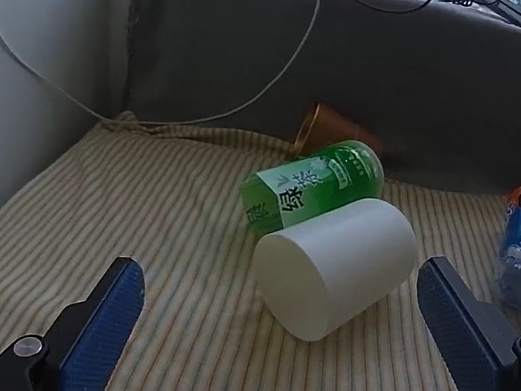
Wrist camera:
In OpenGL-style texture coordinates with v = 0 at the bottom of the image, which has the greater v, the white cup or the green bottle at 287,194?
The green bottle
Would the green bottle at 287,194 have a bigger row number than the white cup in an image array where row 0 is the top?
No
